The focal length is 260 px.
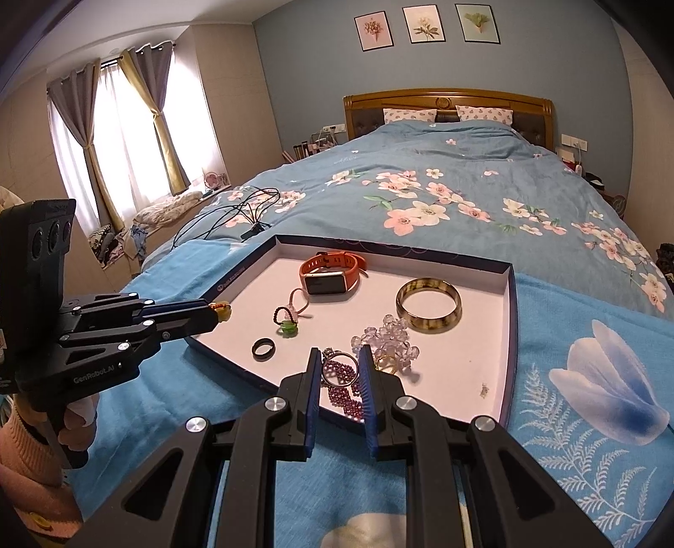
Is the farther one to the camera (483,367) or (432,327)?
(432,327)

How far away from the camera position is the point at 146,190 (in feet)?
5.971

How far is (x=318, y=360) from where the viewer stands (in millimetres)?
113

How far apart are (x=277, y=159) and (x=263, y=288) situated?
285.3 cm

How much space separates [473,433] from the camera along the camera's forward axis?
62mm

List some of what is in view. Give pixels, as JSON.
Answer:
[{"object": "blue blanket", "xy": [590, 380]}, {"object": "silver ring", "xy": [339, 367]}, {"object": "black ring", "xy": [263, 349]}, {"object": "purple bracelet", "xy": [343, 390]}]

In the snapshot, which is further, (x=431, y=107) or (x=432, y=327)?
(x=431, y=107)

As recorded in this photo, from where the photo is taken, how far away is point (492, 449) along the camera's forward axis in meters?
0.053

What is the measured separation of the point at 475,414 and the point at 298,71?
2961mm

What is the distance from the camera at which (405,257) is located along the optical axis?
0.882ft

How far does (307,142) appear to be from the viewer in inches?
93.08

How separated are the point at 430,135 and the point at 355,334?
1.711 meters

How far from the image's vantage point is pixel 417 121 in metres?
1.569

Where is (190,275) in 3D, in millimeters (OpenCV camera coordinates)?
(-242, -28, 375)

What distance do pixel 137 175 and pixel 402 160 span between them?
233.9 centimetres

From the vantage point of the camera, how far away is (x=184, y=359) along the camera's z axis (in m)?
0.234

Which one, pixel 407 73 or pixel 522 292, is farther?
pixel 407 73

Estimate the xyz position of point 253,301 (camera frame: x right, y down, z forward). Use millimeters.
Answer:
(-99, 11, 290)
